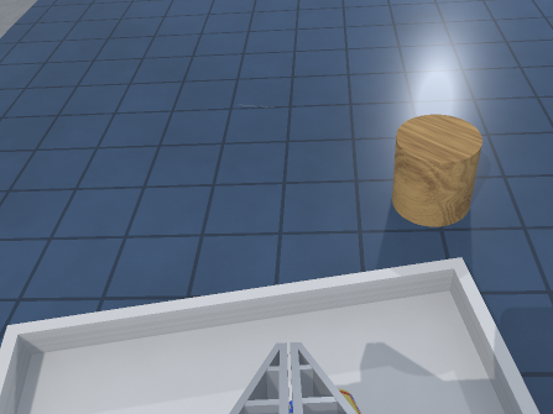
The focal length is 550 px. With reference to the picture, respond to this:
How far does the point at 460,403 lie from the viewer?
0.632ft

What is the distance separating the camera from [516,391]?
17.9cm

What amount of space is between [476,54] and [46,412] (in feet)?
1.12

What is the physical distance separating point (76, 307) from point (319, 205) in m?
0.12

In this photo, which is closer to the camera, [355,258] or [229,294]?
[229,294]

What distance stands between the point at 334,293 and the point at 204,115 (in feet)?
0.58

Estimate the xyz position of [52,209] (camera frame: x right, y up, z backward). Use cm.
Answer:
(-11.9, -0.1, -29.8)

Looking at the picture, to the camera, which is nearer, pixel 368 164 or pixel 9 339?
pixel 9 339

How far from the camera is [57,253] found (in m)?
0.27

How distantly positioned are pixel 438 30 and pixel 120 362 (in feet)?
1.10

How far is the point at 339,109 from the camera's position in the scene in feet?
1.14

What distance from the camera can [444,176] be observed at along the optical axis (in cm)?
24.2

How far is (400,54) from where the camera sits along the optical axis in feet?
1.29

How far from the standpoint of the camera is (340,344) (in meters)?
0.21

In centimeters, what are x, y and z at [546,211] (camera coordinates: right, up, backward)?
(13.1, -0.2, -26.3)

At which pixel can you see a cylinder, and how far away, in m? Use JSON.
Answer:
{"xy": [434, 169], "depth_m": 0.240}

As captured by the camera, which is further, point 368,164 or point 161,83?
point 161,83

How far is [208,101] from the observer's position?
0.37 metres
